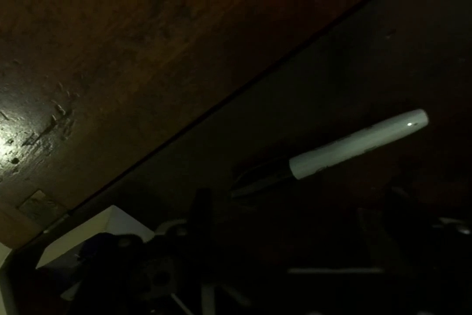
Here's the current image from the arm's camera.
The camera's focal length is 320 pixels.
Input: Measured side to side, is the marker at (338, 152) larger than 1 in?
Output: No
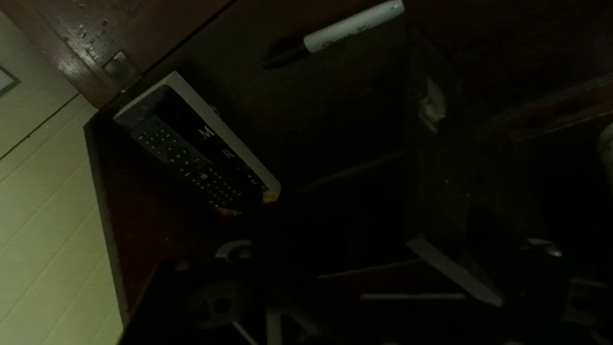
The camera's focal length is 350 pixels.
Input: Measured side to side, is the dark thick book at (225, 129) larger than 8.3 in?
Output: No
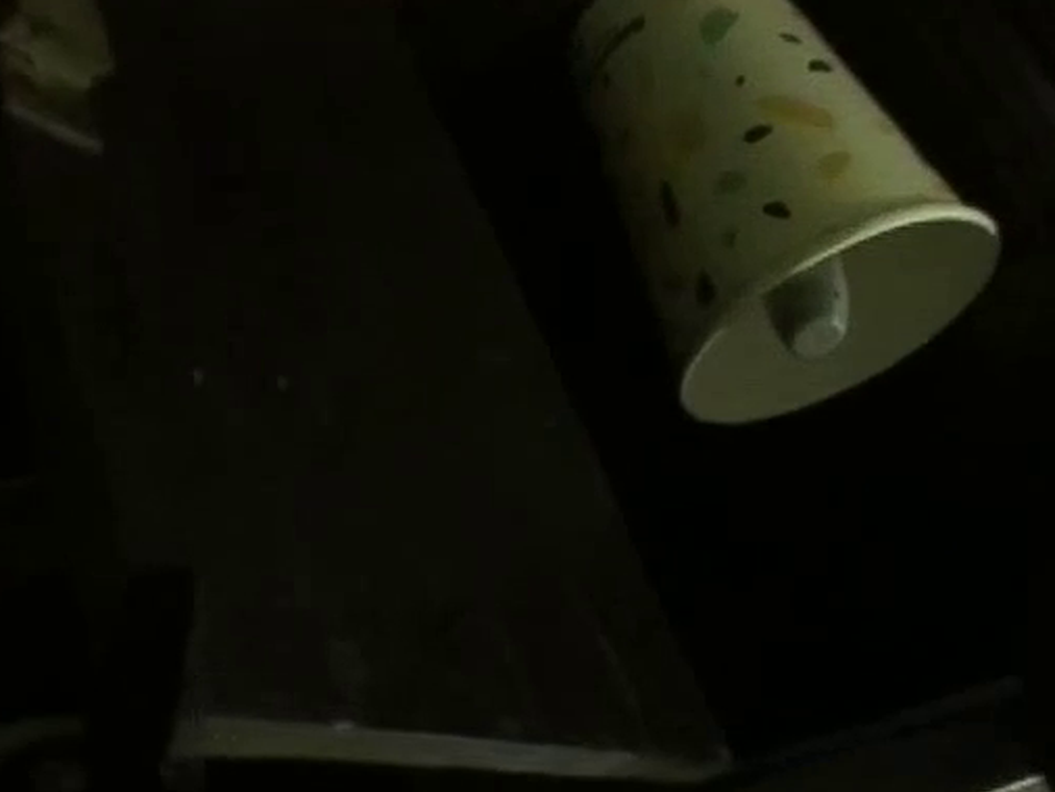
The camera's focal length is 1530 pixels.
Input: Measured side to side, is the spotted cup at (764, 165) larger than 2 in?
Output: Yes
